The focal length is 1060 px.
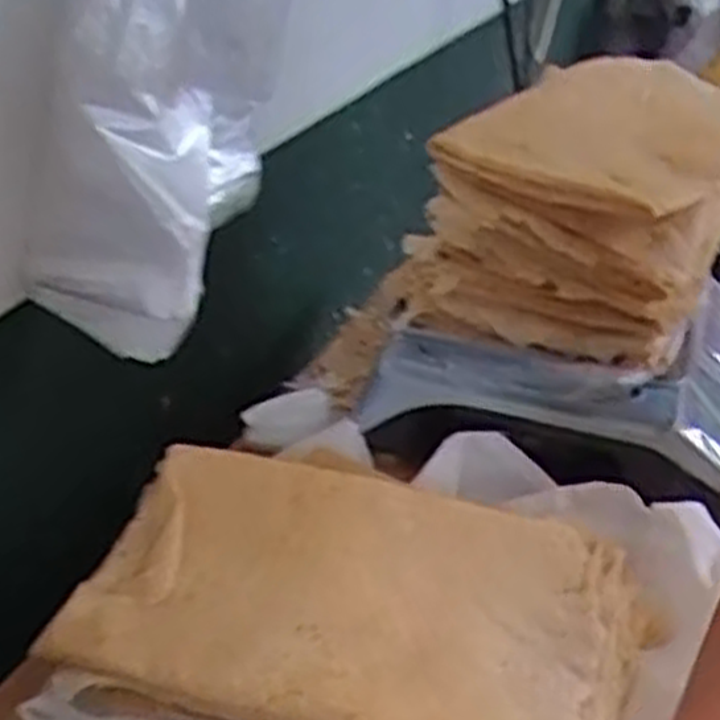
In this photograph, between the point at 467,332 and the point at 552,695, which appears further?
the point at 467,332

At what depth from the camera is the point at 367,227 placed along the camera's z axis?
1.358 metres

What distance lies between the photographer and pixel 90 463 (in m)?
0.817

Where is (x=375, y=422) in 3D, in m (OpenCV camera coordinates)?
(0.013, 0.050, 0.843)

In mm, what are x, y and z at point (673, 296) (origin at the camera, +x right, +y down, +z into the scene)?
(214, -43, 712)

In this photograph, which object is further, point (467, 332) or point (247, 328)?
point (247, 328)

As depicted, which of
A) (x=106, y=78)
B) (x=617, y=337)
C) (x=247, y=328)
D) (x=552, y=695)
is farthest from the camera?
(x=247, y=328)

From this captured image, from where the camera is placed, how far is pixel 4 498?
73.5 centimetres

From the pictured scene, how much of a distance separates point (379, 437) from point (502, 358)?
130 millimetres

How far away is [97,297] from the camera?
685mm

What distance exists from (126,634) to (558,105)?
521 millimetres

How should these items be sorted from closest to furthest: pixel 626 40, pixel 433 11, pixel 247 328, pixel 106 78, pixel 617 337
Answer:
pixel 106 78 < pixel 617 337 < pixel 247 328 < pixel 433 11 < pixel 626 40

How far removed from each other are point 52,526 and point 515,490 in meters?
0.338

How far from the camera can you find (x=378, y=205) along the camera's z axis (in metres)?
1.375

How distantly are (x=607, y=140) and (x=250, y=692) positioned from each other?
1.596 feet

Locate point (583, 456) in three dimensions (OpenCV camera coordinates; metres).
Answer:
(0.172, 0.074, 0.806)

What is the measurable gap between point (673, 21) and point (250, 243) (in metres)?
1.732

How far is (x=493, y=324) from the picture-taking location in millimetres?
783

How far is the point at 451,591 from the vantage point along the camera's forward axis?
61.7 centimetres

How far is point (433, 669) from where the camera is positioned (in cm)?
55.4

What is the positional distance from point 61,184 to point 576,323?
361 mm

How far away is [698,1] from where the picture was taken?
244.2 centimetres

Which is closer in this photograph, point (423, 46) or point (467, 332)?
point (467, 332)
